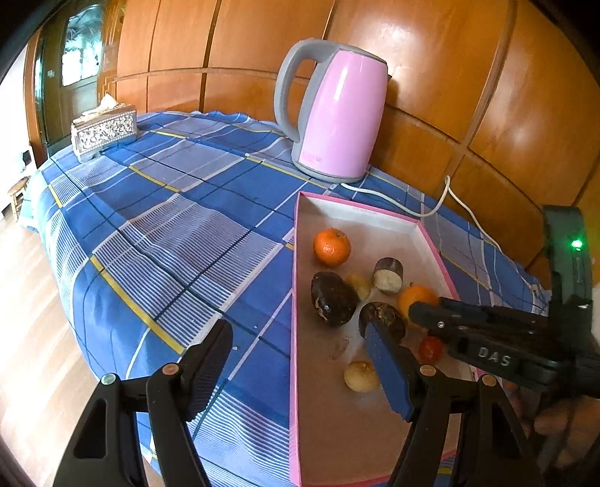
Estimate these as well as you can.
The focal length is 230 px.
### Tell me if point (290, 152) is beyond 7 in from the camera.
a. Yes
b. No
a.

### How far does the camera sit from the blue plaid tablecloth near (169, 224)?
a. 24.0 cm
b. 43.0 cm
a.

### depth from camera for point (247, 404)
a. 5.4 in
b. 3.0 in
a.

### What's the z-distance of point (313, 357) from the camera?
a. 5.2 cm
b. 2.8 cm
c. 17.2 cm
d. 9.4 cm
c.

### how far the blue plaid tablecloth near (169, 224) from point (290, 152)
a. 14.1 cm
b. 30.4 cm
b.

